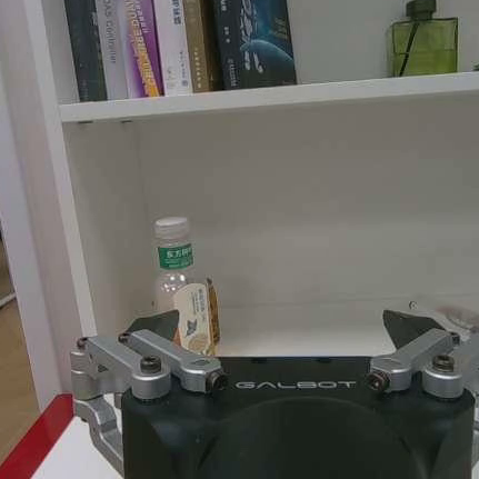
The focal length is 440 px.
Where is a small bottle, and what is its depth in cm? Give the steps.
Location: (421, 40)
Endpoints: (388, 37), (457, 37)
Apparent size = 457 - 388 = 69 px
True size ≈ 9.4 cm
Depth = focal length · true size / apparent size = 440 · 9.4 / 69 = 59.9 cm
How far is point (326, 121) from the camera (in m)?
0.685
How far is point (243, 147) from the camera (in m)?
0.702
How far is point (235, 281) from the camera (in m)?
0.753
